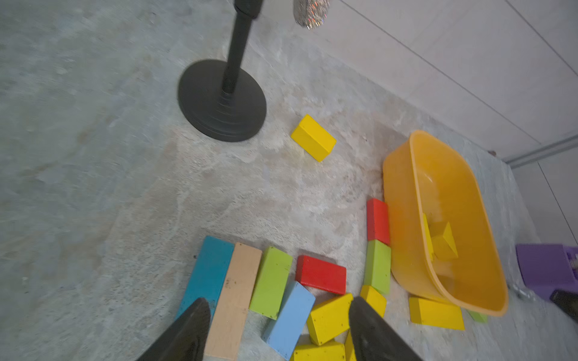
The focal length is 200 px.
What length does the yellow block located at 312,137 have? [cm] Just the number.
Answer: 5.4
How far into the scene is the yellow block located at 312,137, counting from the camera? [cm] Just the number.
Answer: 26.9
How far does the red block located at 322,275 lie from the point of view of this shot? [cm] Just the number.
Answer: 22.0
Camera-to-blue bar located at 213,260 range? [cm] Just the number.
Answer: 18.3
